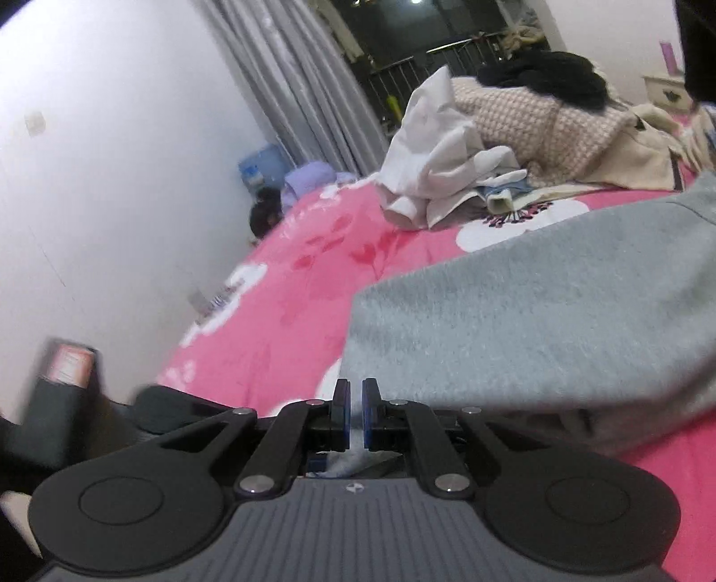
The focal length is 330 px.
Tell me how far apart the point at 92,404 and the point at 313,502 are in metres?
0.147

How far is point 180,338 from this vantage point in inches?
49.08

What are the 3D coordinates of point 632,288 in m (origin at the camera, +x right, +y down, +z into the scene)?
(0.201, -0.013, 0.181)

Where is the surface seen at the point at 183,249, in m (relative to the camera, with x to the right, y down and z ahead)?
(-0.762, -0.254, 1.327)

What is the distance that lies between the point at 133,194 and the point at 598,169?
4.907ft

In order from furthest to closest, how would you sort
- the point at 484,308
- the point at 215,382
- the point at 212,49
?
the point at 212,49, the point at 215,382, the point at 484,308

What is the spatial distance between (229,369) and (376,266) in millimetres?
234

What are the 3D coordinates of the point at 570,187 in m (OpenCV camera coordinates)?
(0.302, -0.167, 0.375)

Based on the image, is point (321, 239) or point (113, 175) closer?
point (321, 239)

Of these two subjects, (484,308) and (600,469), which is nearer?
(600,469)

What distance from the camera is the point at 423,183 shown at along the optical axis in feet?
1.399

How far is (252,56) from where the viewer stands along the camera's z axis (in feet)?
4.490

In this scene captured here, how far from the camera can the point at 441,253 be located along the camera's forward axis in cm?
39.2

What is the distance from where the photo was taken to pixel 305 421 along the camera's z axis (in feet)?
0.279

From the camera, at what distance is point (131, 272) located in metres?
1.093

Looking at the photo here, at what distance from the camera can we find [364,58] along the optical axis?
246.7 centimetres

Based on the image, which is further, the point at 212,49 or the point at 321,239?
the point at 212,49

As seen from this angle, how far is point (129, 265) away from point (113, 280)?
94 mm

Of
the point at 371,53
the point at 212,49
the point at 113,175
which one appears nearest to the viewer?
the point at 113,175

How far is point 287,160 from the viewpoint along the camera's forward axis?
1.704m

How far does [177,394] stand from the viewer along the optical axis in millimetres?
200

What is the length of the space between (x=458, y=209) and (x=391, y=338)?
300 millimetres

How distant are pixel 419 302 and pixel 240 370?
0.770ft
